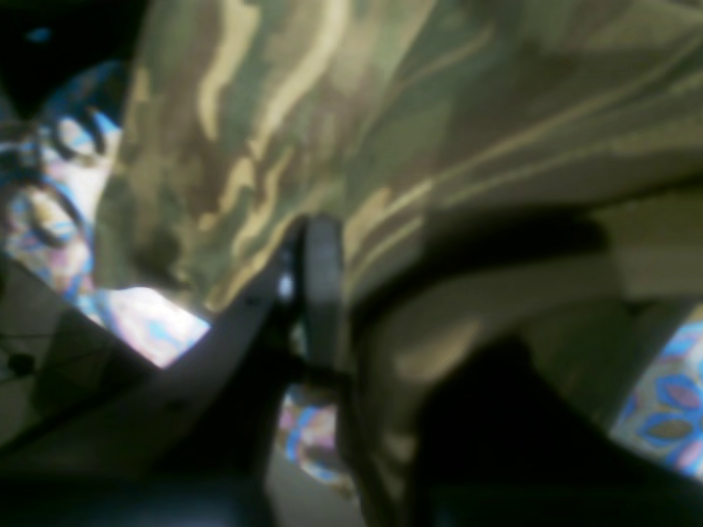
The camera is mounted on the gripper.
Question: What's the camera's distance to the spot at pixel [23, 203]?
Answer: 0.236 meters

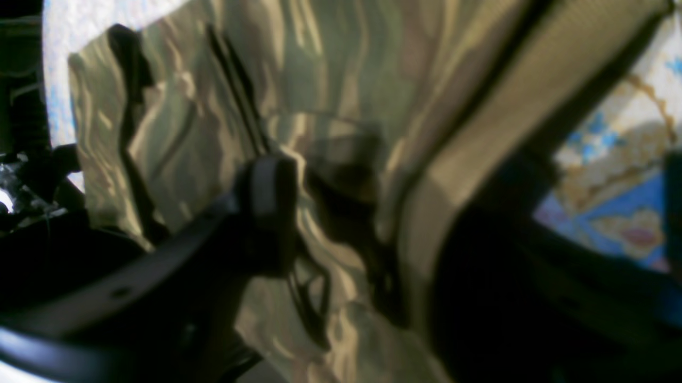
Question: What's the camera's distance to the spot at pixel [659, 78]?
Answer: 0.064 meters

